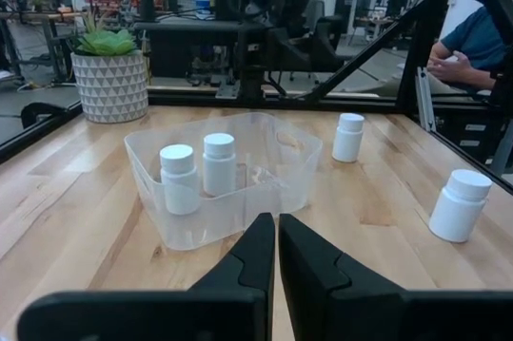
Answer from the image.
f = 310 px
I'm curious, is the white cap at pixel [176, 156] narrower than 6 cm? yes
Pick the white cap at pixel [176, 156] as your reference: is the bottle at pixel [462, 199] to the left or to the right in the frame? right
